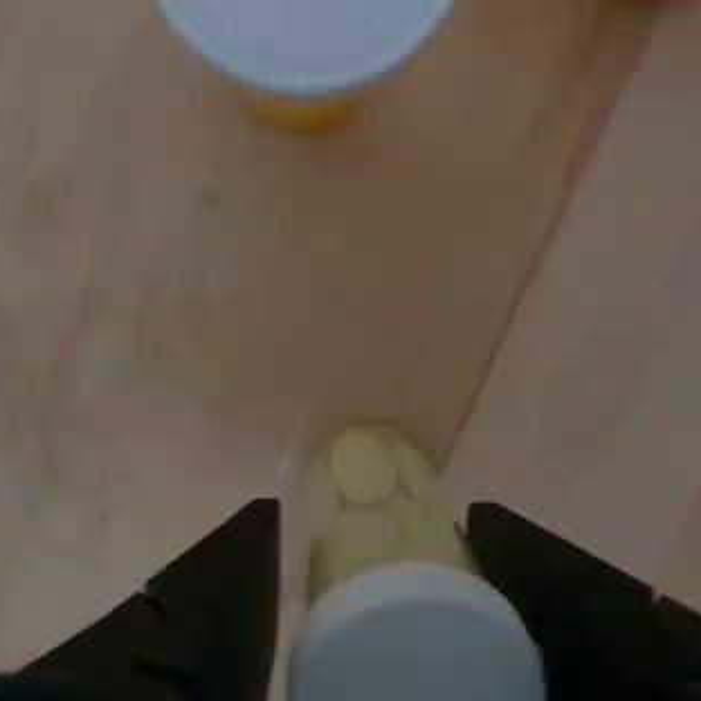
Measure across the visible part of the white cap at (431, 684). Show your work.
True size ≈ 2.5 cm
Endpoints: (290, 684), (542, 684)
Size in the image = 542 - 290 = 252 px
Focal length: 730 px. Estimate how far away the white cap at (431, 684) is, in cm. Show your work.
Distance from the camera = focal length × true size / size in the image = 730 × 2.5 / 252 = 7.2 cm
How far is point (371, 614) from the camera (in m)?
0.069
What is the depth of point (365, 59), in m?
0.062
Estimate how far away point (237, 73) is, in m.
0.062
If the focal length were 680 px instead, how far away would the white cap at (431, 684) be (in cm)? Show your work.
Distance from the camera = focal length × true size / size in the image = 680 × 2.5 / 252 = 6.7 cm
